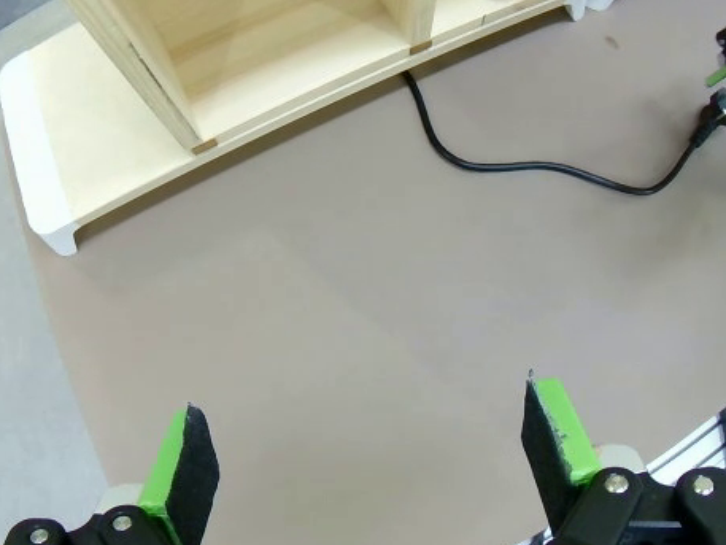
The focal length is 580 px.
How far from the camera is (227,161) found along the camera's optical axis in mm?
493

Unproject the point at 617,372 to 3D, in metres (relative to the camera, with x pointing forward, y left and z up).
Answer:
(0.457, -0.218, -0.087)

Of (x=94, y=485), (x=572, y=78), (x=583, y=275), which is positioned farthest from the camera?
(x=94, y=485)

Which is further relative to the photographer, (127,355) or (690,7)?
(690,7)

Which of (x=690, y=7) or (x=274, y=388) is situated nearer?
(x=274, y=388)

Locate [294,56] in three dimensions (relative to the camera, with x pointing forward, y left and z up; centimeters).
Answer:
(43.3, 5.2, 17.1)

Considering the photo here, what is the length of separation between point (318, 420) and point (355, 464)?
0.047 meters

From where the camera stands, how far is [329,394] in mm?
459

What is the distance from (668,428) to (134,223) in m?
0.508

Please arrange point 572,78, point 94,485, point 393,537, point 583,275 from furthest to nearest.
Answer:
point 94,485
point 572,78
point 583,275
point 393,537

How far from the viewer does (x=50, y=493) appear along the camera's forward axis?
4.023 feet

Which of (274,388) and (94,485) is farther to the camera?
(94,485)

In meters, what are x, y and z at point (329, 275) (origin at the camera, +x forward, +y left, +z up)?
(0.476, 0.027, -0.003)

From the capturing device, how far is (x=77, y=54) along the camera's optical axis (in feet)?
1.516

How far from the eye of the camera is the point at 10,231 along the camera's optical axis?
1326mm

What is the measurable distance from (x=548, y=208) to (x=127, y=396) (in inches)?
15.67

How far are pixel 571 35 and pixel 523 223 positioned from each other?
20.4 cm

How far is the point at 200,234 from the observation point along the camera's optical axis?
48.2 cm

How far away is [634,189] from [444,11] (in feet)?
0.755

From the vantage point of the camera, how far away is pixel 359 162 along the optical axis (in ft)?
1.612

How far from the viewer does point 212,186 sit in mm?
489

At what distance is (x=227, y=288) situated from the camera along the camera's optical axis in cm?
47.4

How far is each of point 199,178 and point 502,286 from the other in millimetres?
279
